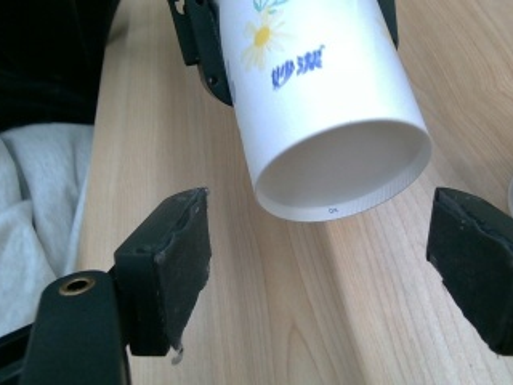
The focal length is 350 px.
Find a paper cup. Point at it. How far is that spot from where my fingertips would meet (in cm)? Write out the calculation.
Where the fingertips would meet: pixel (318, 218), depth ~ 11.2 cm
Paper cup: pixel (335, 135), depth ~ 9.8 cm
Ahead = object depth - fingertip depth = 9.8 - 11.2 = -1.4 cm
Right of the fingertips ~ 0.4 cm
Down from the fingertips ~ -2.4 cm
Straight-line distance = sqrt(ahead**2 + right**2 + down**2) = sqrt((-1.4)**2 + 0.4**2 + (-2.4)**2) = 2.8 cm
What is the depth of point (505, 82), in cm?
24.6
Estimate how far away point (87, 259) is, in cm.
22.3
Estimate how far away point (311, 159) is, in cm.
10.6
